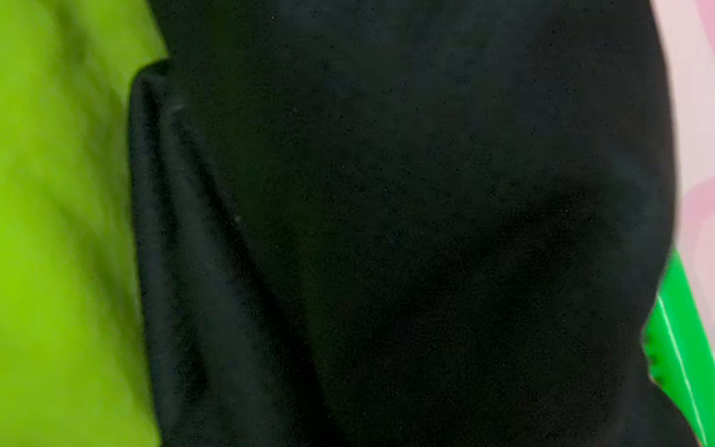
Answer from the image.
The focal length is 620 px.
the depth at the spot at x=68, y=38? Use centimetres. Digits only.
10.6
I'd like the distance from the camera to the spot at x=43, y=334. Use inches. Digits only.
3.9
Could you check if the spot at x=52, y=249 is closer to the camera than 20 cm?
Yes.
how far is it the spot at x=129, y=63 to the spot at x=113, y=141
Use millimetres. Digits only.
13
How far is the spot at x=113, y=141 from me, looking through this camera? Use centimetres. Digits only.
10.8
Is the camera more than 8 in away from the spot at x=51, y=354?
No.
